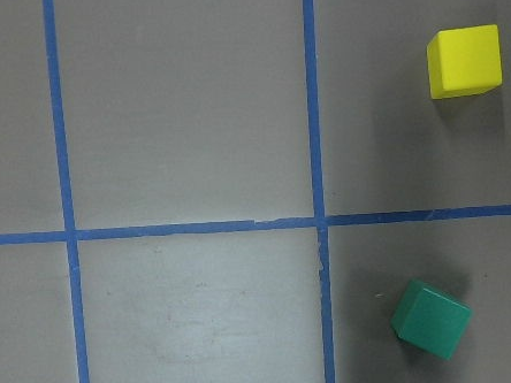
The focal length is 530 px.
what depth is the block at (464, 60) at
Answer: 441 millimeters
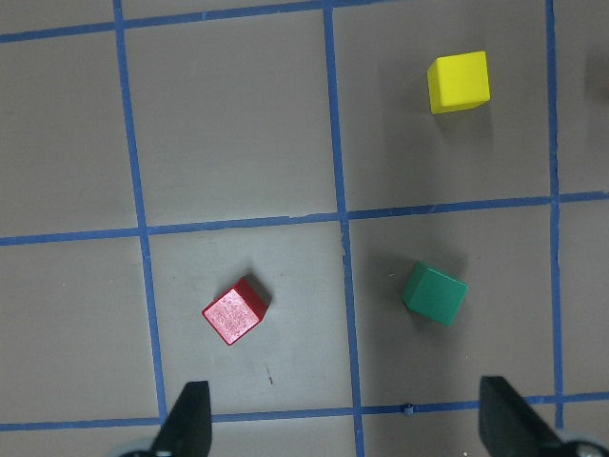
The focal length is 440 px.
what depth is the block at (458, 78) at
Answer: 445 millimeters
